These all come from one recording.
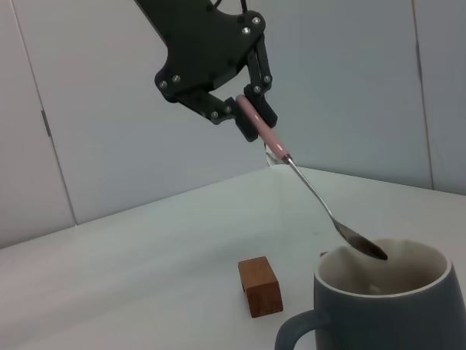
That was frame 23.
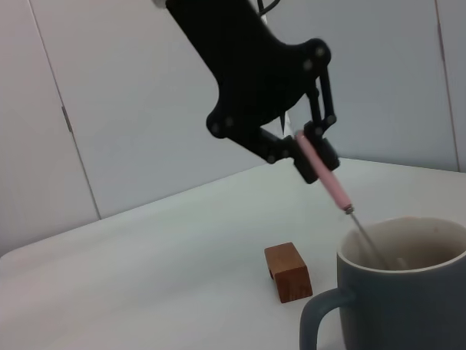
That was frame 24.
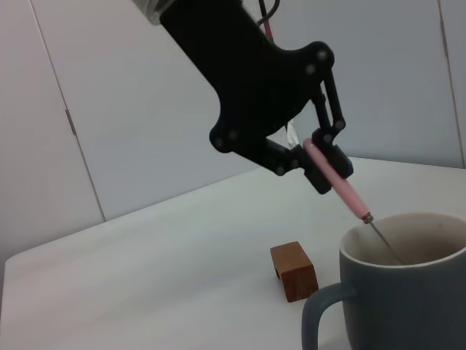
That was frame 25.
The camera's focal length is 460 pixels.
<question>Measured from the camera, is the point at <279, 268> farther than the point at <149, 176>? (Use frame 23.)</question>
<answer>No</answer>
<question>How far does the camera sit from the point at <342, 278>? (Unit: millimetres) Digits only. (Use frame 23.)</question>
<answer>246</answer>
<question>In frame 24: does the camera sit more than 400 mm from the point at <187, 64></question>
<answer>Yes</answer>
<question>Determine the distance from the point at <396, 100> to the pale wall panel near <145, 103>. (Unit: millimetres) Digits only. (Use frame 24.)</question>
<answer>462</answer>
